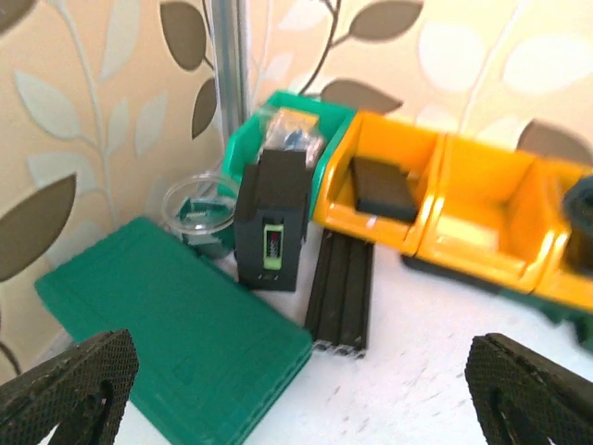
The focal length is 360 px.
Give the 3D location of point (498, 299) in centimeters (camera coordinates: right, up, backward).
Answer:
(21.1, -7.8, -38.4)

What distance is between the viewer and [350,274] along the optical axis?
37.2cm

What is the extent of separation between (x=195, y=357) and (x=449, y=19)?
463 mm

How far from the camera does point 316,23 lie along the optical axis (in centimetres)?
48.6

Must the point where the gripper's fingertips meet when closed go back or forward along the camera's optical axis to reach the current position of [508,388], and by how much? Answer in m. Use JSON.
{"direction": "back", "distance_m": 0.018}

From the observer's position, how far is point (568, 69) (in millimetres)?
427

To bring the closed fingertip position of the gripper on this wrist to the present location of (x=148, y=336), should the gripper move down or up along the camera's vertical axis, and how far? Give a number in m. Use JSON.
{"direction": "down", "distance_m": 0.053}

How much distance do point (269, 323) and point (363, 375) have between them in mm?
100

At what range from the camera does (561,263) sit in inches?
15.63

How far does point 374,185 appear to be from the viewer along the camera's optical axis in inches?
16.23

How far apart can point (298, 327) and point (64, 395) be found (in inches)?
9.48

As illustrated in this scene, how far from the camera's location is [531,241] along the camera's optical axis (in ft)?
1.240

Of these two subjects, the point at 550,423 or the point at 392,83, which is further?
the point at 392,83

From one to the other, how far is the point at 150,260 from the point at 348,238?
208 millimetres

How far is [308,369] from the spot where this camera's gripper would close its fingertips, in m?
0.243

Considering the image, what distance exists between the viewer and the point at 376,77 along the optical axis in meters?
0.506

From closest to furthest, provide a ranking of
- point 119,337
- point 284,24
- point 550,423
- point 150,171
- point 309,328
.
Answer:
point 550,423, point 119,337, point 309,328, point 150,171, point 284,24

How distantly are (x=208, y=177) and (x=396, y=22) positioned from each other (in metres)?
0.306

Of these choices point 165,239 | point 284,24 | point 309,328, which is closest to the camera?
point 309,328

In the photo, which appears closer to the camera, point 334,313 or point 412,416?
point 412,416

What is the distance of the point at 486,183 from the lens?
1.585 feet

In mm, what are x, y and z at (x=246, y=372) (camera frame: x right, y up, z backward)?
(-42, -108, -269)

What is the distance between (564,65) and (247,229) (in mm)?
424

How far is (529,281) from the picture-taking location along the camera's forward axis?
362 mm

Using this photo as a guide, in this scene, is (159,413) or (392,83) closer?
(159,413)

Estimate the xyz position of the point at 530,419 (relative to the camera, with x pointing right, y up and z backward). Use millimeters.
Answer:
(45, -38, -70)

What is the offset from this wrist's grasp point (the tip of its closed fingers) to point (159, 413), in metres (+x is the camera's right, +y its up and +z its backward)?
(-0.100, -0.097, -0.154)
